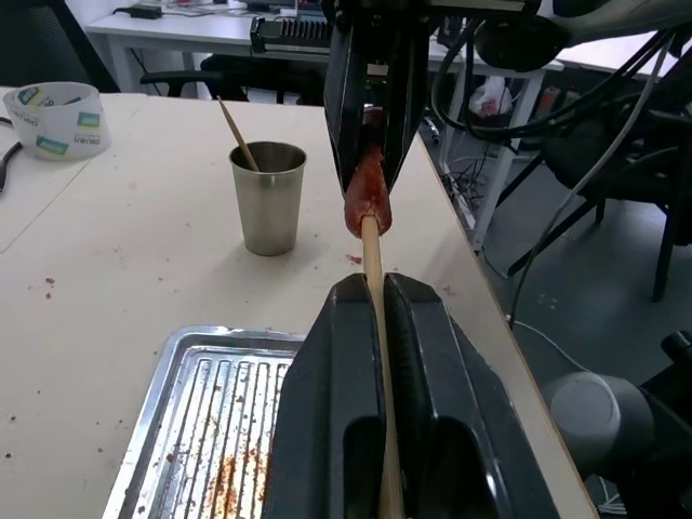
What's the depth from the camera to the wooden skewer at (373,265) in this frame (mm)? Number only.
103
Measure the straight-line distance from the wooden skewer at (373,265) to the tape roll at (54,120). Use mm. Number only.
544
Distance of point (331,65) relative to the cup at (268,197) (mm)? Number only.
202
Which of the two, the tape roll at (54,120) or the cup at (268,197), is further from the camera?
tape roll
